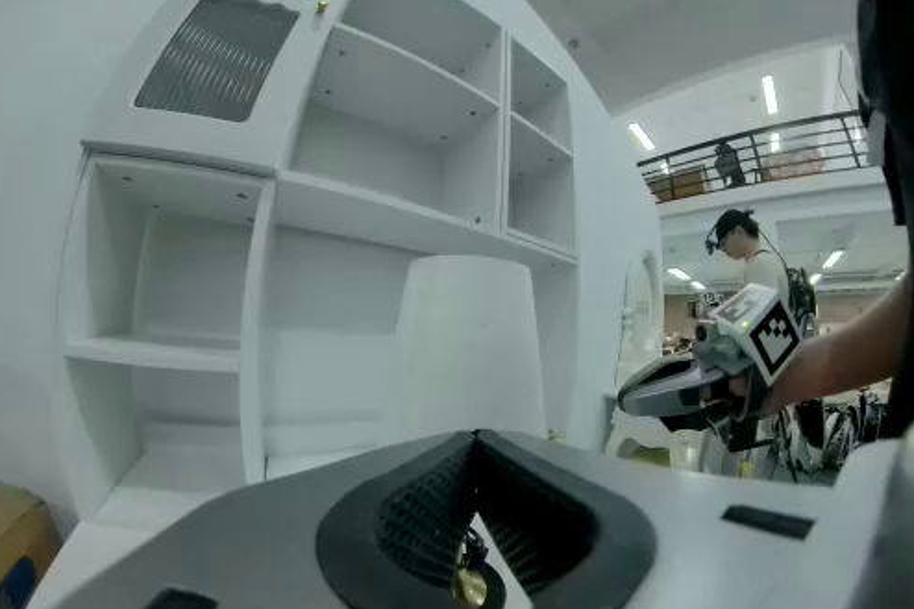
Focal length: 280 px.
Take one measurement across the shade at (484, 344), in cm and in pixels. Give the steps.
Actual size: about 11.3 cm
Edges: (398, 347), (539, 343)
Apparent size = sqrt((539 - 398)^2 + (347 - 343)^2) = 141 px
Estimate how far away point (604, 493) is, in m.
0.06
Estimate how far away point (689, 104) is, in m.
2.85
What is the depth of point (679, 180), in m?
3.65
